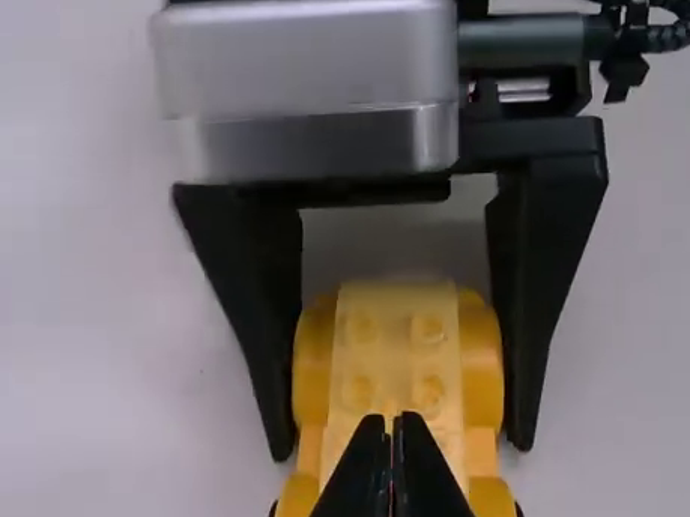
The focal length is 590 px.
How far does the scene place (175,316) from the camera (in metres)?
0.203

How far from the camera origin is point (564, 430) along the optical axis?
0.560 ft

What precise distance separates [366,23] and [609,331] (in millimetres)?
142

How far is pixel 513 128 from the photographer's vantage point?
13.2cm

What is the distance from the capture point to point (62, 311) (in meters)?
0.208

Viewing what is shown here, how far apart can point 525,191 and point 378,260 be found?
82 mm

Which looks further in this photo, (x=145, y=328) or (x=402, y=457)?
(x=145, y=328)

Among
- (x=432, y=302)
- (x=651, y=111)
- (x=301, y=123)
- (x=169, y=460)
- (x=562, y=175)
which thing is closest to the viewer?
(x=301, y=123)

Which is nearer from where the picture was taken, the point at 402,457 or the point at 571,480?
the point at 402,457

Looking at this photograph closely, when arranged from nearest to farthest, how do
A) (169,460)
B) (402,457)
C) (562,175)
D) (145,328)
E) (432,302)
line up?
(402,457), (562,175), (432,302), (169,460), (145,328)

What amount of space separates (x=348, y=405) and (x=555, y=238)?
0.064 meters

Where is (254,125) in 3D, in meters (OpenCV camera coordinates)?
(-0.015, -0.023, 0.101)

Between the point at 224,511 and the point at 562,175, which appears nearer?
the point at 562,175

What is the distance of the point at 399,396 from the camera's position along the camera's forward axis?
14.3 cm

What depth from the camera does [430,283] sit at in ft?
0.527

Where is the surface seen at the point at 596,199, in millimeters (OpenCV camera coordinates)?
(59, -14, 133)

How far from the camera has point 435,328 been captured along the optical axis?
0.149 m

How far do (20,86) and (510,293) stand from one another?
0.247 meters

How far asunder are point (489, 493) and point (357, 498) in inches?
3.17

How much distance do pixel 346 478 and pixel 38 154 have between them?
0.760 feet

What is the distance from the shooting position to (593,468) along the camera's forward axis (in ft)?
0.538

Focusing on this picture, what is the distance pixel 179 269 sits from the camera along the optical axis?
213 millimetres

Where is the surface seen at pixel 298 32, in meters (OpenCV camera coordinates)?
(-0.007, -0.034, 0.088)
